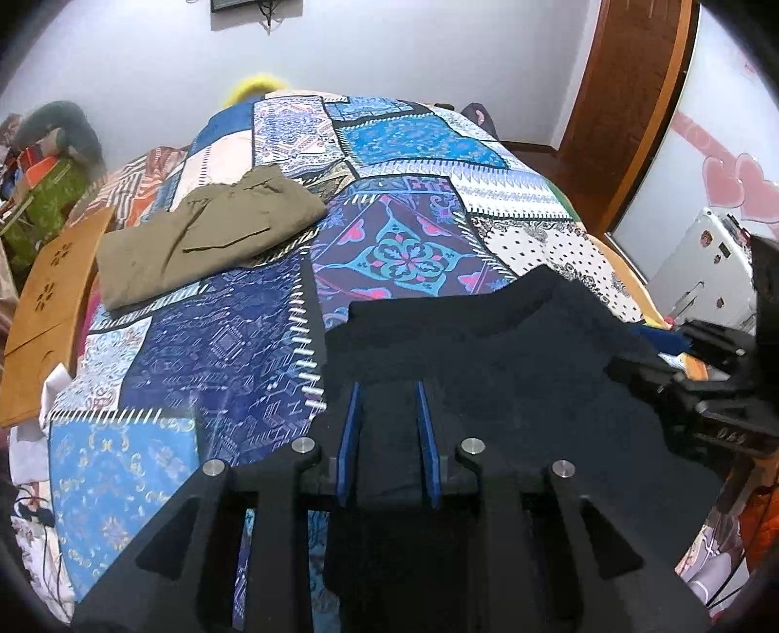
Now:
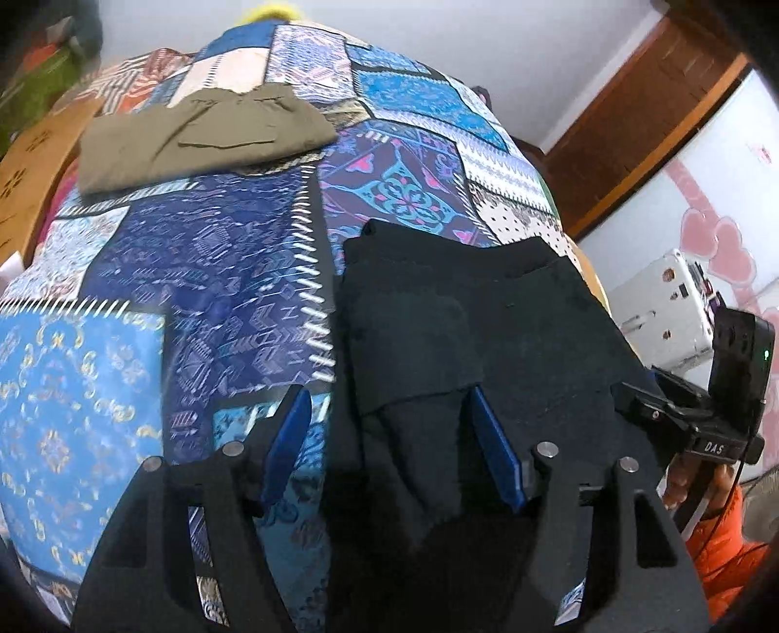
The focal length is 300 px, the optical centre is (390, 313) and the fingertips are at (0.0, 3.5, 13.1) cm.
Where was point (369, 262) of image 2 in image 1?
[351, 352]
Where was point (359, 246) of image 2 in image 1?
[346, 333]
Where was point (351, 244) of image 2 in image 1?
[338, 332]
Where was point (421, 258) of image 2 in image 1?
[405, 330]
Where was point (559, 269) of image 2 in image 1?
[568, 296]
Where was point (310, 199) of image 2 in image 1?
[303, 287]
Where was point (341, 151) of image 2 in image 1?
[329, 225]
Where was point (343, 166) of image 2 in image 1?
[334, 241]
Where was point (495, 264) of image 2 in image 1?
[494, 312]
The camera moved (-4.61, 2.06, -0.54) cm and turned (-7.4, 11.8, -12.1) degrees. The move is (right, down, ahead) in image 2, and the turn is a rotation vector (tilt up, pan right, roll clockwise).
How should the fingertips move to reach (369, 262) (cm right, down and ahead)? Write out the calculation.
Same point in image 1: (351, 352)
Lens distortion: small
Without the rotation = (351, 352) rotated by (7.4, -11.8, 12.1) degrees = (283, 298)
Disparity in x = 283 - 369 = -86 px
Pixels from centre = 283 - 390 = -107 px
Depth = (focal length * move right - pixels from centre * move ahead) / disparity = (300 * (-4.61) - (-107) * (-0.54)) / (-86) = (-1383 - 57.78) / (-86) = -1440.78 / (-86) = 16.8 cm
Right of the camera = (x - centre x) * depth / focal length = (369 - 390) * 16.8 / 300 = -1.2 cm
Down from the camera = (y - centre y) * depth / focal length = (262 - 313) * 16.8 / 300 = -2.9 cm
From the fingertips = (right, down, depth) - fingertips = (-1.2, -2.9, 16.8) - (0.0, 3.5, 13.1) = (-1.2, -6.4, 3.7) cm
Between the fingers? no
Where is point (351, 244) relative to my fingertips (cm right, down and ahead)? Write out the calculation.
Same point in image 1: (338, 332)
Lens distortion: small
Without the rotation = (338, 332) rotated by (7.4, -11.8, 12.1) degrees = (272, 274)
Disparity in x = 272 - 351 = -79 px
Pixels from centre = 272 - 390 = -118 px
Depth = (focal length * move right - pixels from centre * move ahead) / disparity = (300 * (-4.61) - (-118) * (-0.54)) / (-79) = (-1383 - 63.72) / (-79) = -1446.72 / (-79) = 18.3 cm
Right of the camera = (x - centre x) * depth / focal length = (351 - 390) * 18.3 / 300 = -2.4 cm
Down from the camera = (y - centre y) * depth / focal length = (244 - 313) * 18.3 / 300 = -4.2 cm
From the fingertips = (right, down, depth) - fingertips = (-2.4, -4.2, 18.3) - (0.0, 3.5, 13.1) = (-2.4, -7.7, 5.2) cm
Between the fingers? no
